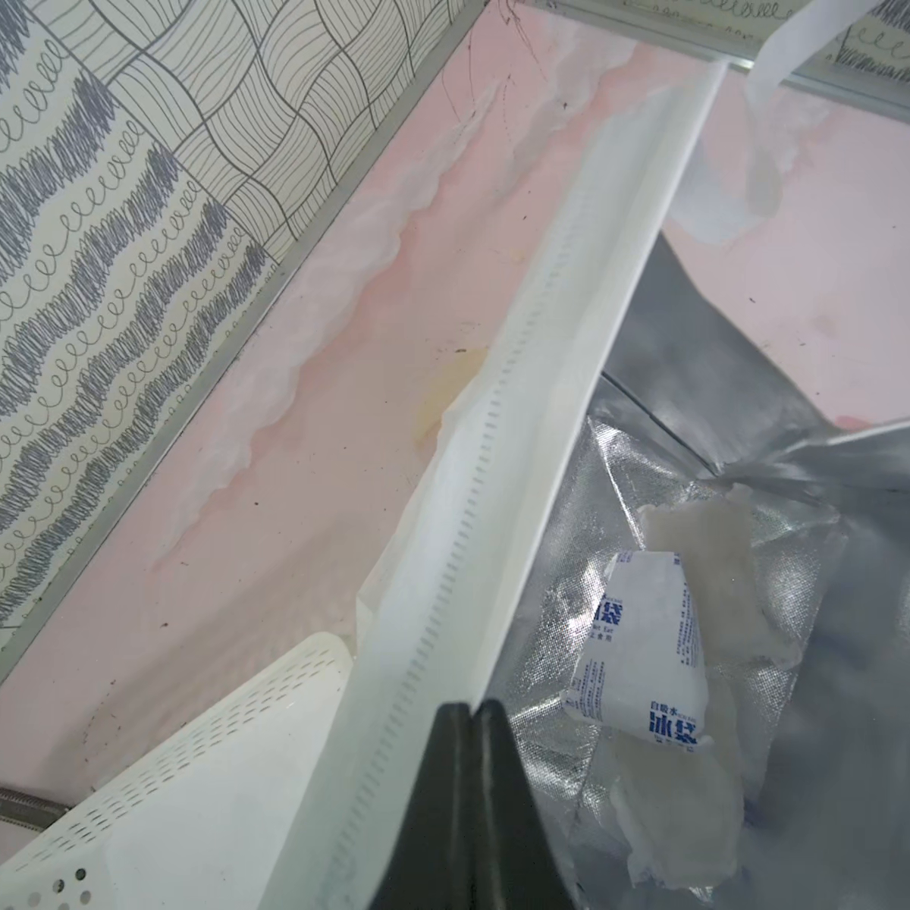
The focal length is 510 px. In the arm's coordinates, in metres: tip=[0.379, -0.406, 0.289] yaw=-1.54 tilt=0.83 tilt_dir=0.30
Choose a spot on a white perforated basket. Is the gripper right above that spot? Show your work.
White perforated basket: at (176, 839)
Spot straight below the gripper: (582, 654)
Gap right in the picture ≈ -0.304 m
Gap up in the picture ≈ -0.123 m
Picture right, in the arm's axes = (cos(yaw), sin(yaw)) = (cos(-1.54), sin(-1.54)) = (0.031, -1.000)
Picture up, in the arm's axes = (-sin(yaw), cos(yaw)) = (1.000, 0.031)
Move = gap right × picture right + gap up × picture up = -0.304 × (0.031, -1.000) + (-0.123) × (1.000, 0.031) = (-0.132, 0.300) m
New position = tip + move = (0.379, -0.406) + (-0.132, 0.300) = (0.247, -0.106) m
Distance to move = √((-0.132)² + 0.300²) = 0.328 m
Lined up (within 0.02 m)? 0.328 ≥ 0.02, so no
